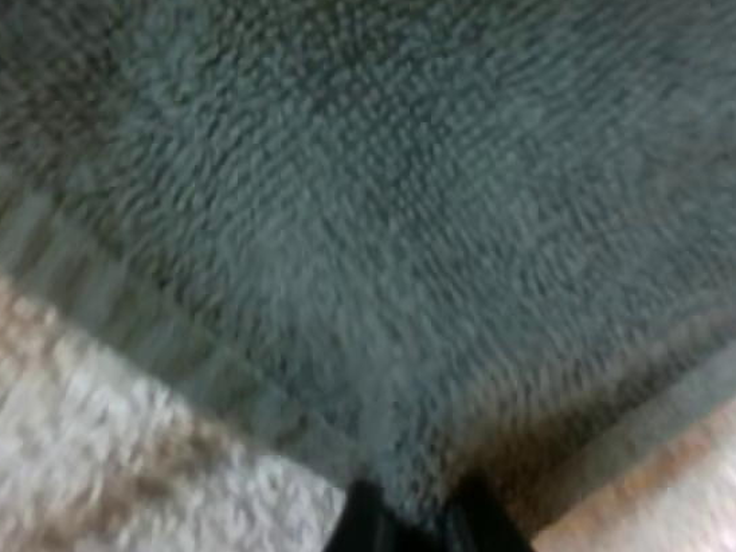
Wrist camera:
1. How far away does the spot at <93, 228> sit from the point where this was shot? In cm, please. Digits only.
9.7
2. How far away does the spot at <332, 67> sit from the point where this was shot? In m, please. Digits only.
0.098
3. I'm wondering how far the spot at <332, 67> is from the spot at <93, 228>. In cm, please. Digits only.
3.4
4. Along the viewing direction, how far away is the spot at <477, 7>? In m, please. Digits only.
0.099
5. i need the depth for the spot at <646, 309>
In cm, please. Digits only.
10.9
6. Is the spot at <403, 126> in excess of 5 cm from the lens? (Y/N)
Y
